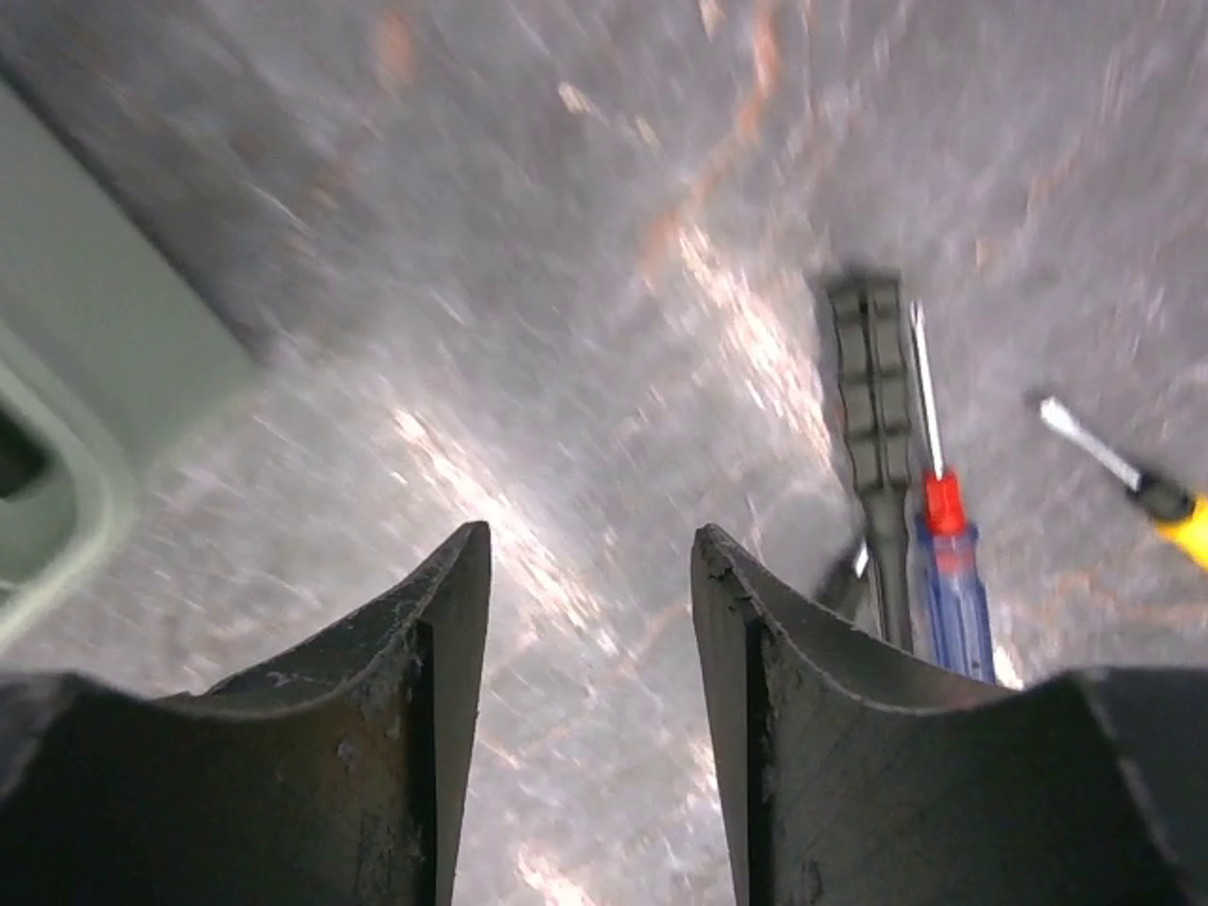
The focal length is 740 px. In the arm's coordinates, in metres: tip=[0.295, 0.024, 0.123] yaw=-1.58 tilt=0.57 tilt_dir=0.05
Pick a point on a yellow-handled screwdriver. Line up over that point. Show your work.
Yellow-handled screwdriver: at (1176, 510)
Where the gripper would land: (602, 400)
Gap right in the image: about 0.202 m
Gap up in the image: about -0.036 m
Image right, in the arm's axes = (cos(yaw), sin(yaw)) = (cos(-1.58), sin(-1.58)) = (-0.009, -1.000)
Image up, in the arm's axes = (-sin(yaw), cos(yaw)) = (1.000, -0.009)
Move = gap right * image right + gap up * image up = 0.202 * (-0.009, -1.000) + (-0.036) * (1.000, -0.009) = (-0.038, -0.202) m
Goal = tip + move = (0.295, 0.024) + (-0.038, -0.202) = (0.257, -0.178) m
Distance to move = sqrt((-0.038)^2 + (-0.202)^2) = 0.206 m
Lined up to begin with (within 0.02 m)? 0.206 >= 0.02, so no
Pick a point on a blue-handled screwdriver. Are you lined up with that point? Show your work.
Blue-handled screwdriver: at (957, 614)
Where the gripper would land: (602, 400)
Gap right in the image: about 0.131 m
Gap up in the image: about -0.077 m
Image right, in the arm's axes = (cos(yaw), sin(yaw)) = (cos(-1.58), sin(-1.58)) = (-0.009, -1.000)
Image up, in the arm's axes = (-sin(yaw), cos(yaw)) = (1.000, -0.009)
Move = gap right * image right + gap up * image up = 0.131 * (-0.009, -1.000) + (-0.077) * (1.000, -0.009) = (-0.078, -0.130) m
Goal = tip + move = (0.295, 0.024) + (-0.078, -0.130) = (0.217, -0.106) m
Distance to move = sqrt((-0.078)^2 + (-0.130)^2) = 0.152 m
Lined up (within 0.02 m)? 0.152 >= 0.02, so no
